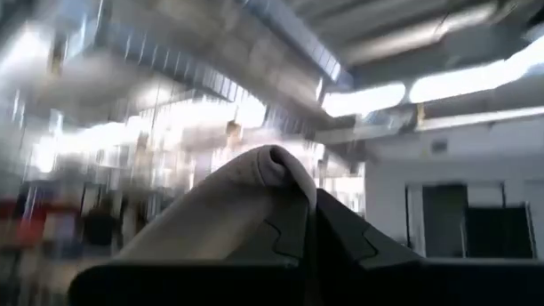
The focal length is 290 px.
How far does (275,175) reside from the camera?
10.2 cm

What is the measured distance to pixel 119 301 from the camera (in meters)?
0.036

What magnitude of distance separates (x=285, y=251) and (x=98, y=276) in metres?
0.035

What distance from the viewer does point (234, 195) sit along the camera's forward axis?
0.106 metres

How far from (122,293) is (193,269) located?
0.010 meters

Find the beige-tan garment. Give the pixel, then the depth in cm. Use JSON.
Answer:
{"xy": [272, 168], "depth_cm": 10.1}

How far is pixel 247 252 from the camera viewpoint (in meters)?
0.059

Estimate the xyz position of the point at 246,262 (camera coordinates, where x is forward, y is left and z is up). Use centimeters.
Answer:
(3.5, 0.3, -1.3)

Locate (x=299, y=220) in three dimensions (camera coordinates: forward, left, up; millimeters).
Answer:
(74, -7, -17)

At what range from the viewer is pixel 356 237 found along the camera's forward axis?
0.065 m

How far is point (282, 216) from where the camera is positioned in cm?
7.6

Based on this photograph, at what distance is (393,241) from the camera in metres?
0.064

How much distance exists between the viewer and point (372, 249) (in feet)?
0.196
